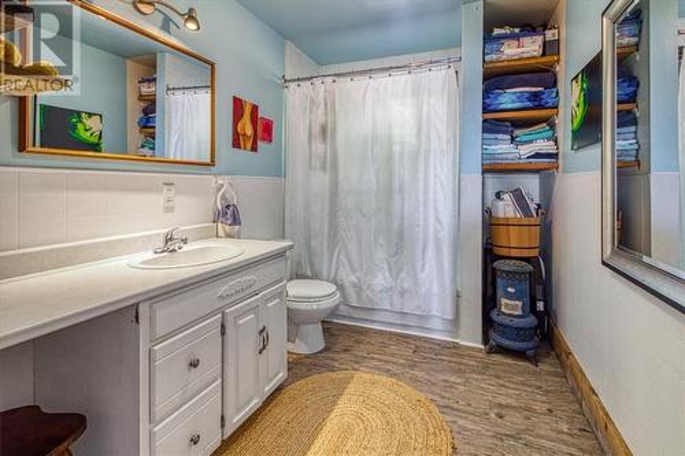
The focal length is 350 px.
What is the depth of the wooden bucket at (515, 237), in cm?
235.5
